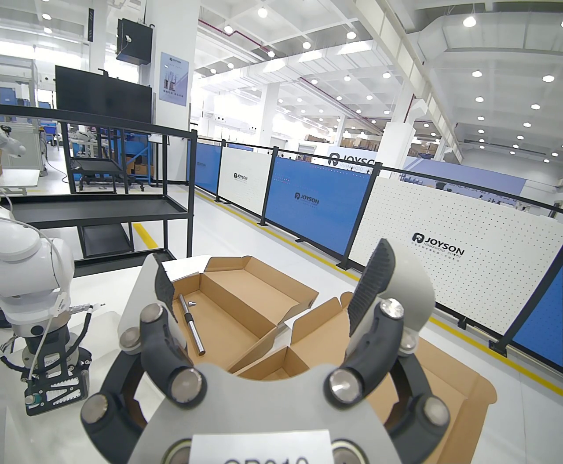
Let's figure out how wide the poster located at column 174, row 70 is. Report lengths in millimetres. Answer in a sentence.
The width across the poster located at column 174, row 70 works out to 324 mm.
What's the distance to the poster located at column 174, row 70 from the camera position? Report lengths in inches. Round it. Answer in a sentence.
The poster located at column 174, row 70 lies at roughly 99 in from the camera.
